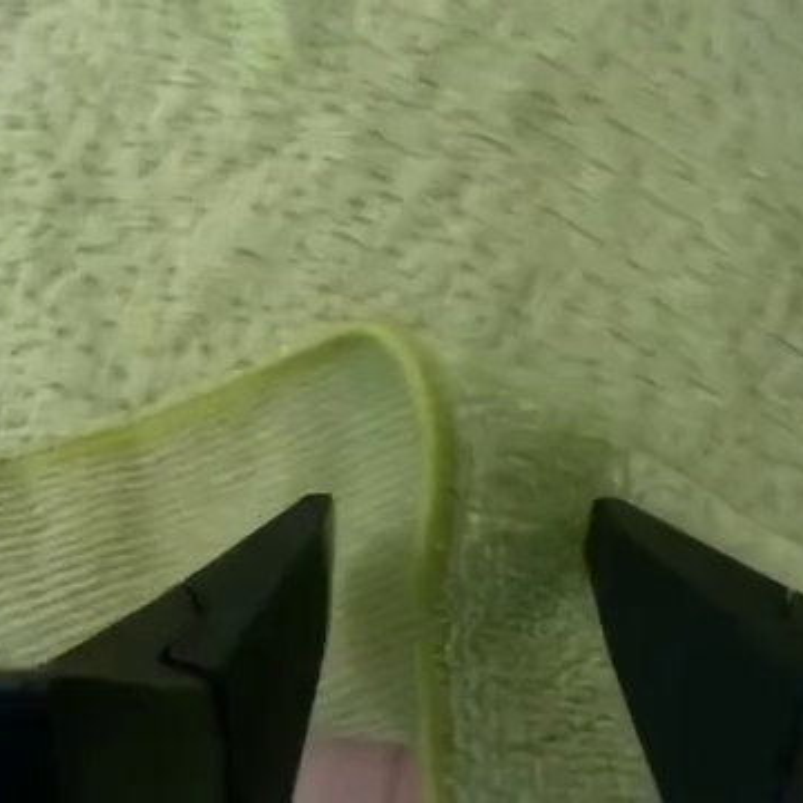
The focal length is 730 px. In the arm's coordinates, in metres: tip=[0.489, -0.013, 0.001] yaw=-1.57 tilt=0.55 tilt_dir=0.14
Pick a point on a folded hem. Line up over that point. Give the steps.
Folded hem: pixel (431, 514)
Going straight down, the gripper lands at: (475, 535)
Error right in the image ≈ -0.007 m
Error up in the image ≈ 0.004 m
Image right, in the arm's axes = (cos(yaw), sin(yaw)) = (cos(-1.57), sin(-1.57)) = (0.001, -1.000)
Image up, in the arm's axes = (-sin(yaw), cos(yaw)) = (1.000, 0.001)
Move = error right × image right + error up × image up = -0.007 × (0.001, -1.000) + 0.004 × (1.000, 0.001) = (0.004, 0.007) m
Target = tip + move = (0.489, -0.013) + (0.004, 0.007) = (0.493, -0.006) m
Length of the move = √(0.004² + 0.007²) = 0.008 m
Already lined up (within 0.02 m)? 0.008 < 0.02, so yes
